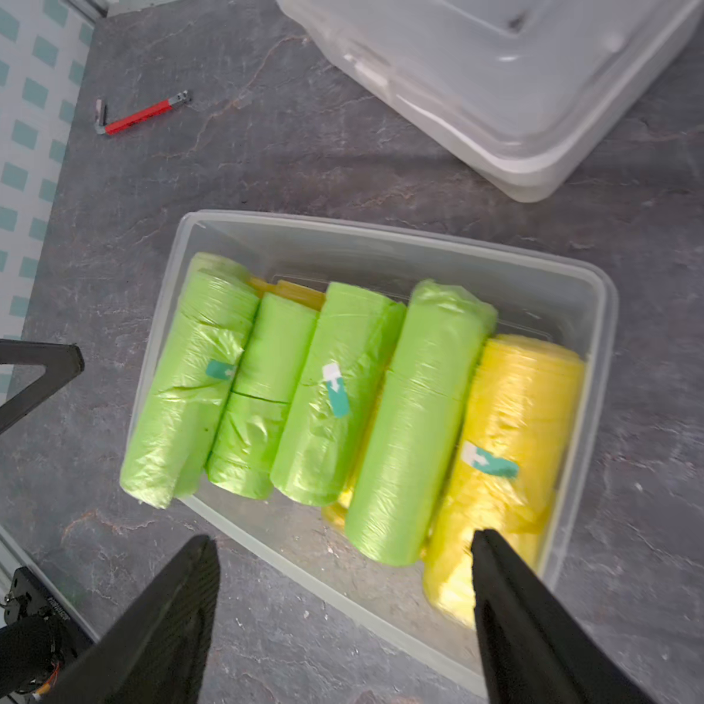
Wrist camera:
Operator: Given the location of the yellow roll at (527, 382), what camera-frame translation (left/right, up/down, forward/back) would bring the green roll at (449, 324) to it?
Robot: 3.2 cm to the right; 2.7 cm down; 1.8 cm back
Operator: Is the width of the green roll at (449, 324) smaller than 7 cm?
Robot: yes
